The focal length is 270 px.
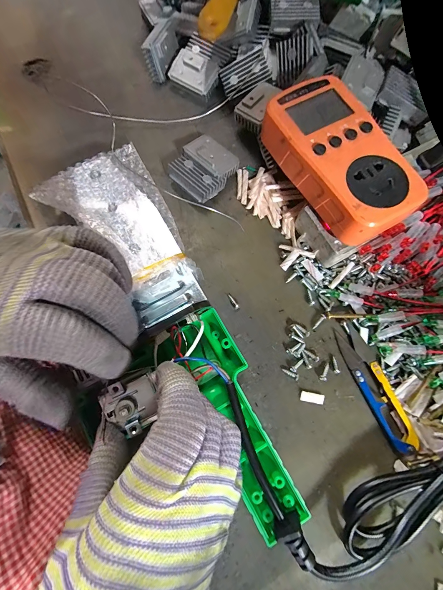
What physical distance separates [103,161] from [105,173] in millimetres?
13

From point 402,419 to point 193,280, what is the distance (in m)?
0.192

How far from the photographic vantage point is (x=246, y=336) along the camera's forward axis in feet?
0.733

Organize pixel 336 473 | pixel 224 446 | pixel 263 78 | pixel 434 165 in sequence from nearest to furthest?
1. pixel 224 446
2. pixel 336 473
3. pixel 434 165
4. pixel 263 78

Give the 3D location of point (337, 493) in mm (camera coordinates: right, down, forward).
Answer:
(85, 147, 196)

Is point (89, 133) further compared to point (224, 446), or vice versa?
point (89, 133)

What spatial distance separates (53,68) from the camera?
0.280 meters

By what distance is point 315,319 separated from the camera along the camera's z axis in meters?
0.228

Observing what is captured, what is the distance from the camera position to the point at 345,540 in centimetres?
18.2

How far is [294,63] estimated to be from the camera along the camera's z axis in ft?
0.821

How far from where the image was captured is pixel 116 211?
20.7 cm

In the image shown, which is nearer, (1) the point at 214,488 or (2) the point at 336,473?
(1) the point at 214,488

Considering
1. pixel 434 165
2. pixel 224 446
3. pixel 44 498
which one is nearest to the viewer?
pixel 224 446

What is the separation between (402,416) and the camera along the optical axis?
0.202m

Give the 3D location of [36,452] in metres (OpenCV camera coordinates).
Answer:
(-0.130, 0.111, 0.187)

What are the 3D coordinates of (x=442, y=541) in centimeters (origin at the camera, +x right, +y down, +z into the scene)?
(15.8, 17.7, 19.0)

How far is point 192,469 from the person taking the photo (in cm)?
11.8

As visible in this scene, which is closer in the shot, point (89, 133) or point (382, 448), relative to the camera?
point (382, 448)

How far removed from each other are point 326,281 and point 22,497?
261 mm

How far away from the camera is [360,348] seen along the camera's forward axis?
21.9 cm

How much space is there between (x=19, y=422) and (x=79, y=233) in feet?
0.479

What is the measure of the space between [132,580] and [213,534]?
0.037 meters

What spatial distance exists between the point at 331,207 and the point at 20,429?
0.272 meters
